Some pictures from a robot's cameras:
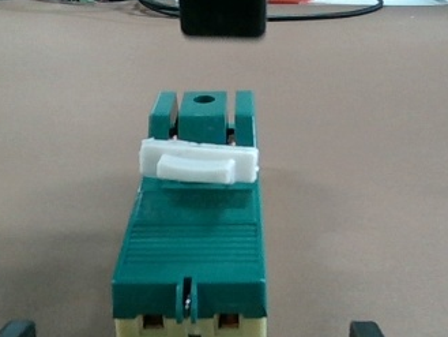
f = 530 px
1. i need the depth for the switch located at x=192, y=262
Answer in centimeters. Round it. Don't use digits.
Fifteen centimetres
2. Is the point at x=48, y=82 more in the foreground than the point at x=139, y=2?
Yes
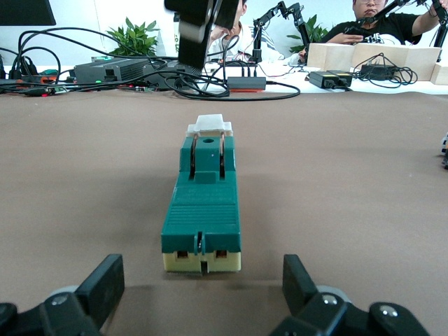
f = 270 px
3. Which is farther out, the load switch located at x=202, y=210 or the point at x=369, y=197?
The point at x=369, y=197
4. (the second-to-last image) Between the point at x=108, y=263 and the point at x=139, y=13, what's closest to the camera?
The point at x=108, y=263
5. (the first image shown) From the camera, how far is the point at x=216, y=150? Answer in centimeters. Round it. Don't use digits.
Seventeen centimetres
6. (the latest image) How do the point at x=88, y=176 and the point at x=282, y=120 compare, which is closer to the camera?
The point at x=88, y=176
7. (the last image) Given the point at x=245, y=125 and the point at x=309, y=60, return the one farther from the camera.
The point at x=309, y=60
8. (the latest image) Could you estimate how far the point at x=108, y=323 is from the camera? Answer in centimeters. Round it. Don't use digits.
Thirteen centimetres
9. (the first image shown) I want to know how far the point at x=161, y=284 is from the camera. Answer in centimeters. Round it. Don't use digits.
Fourteen centimetres
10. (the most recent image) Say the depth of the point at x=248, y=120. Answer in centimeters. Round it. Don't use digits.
Forty-three centimetres
